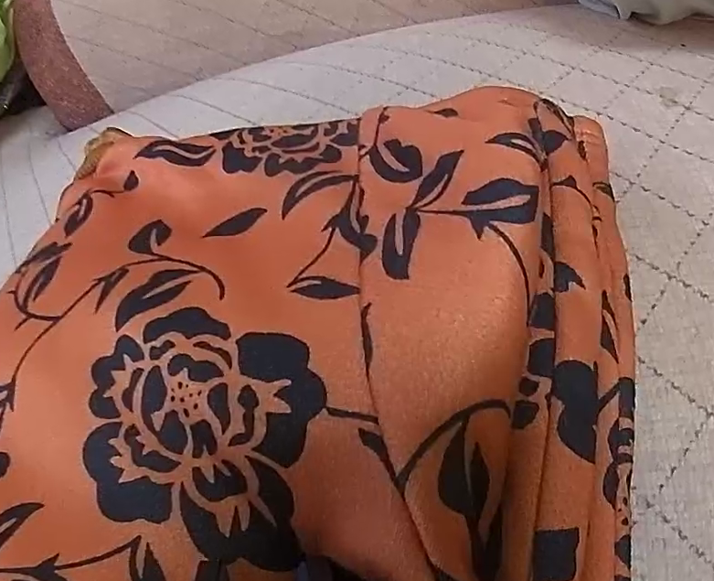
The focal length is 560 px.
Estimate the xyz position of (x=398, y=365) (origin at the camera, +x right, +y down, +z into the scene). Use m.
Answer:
(0.009, 0.016, 0.119)

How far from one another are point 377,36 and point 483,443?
0.362 metres

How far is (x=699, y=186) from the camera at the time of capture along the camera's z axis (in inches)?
8.23

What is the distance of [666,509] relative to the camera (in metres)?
0.134

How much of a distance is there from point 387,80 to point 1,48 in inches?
16.36

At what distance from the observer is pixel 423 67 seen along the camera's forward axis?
33.3 cm

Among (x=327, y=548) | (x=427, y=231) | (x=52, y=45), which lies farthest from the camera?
(x=52, y=45)

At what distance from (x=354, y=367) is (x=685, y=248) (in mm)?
149

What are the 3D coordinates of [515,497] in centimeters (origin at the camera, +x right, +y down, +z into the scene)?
(3.5, 4.2, 11.2)

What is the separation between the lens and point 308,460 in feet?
0.378

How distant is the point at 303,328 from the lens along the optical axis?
0.441 ft

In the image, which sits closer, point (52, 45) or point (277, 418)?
point (277, 418)

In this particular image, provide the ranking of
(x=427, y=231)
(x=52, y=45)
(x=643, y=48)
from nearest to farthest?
(x=427, y=231) → (x=643, y=48) → (x=52, y=45)

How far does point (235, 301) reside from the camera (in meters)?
0.145

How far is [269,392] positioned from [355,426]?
2.2cm

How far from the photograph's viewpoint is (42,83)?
1.593 feet

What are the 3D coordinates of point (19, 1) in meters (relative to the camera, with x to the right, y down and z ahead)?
(-0.318, -0.325, 0.453)

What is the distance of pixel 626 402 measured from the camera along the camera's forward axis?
13.6cm

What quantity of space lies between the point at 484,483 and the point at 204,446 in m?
0.063

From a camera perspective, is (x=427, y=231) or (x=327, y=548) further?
(x=427, y=231)

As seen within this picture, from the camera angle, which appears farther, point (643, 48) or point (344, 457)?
point (643, 48)

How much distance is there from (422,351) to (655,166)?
17.5 cm

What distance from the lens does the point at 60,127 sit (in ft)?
1.622
